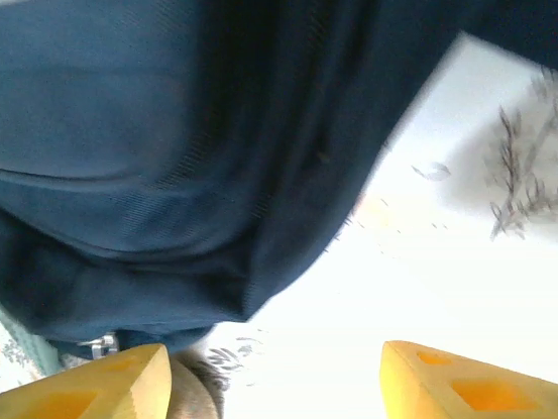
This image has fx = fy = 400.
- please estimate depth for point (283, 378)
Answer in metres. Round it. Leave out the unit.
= 0.19
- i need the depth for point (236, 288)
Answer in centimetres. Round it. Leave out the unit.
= 15
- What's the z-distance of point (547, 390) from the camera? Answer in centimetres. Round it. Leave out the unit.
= 7
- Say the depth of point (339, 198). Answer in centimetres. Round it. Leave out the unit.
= 12
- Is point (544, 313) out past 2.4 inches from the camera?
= yes
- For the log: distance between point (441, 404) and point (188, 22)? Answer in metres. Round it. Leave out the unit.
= 0.10
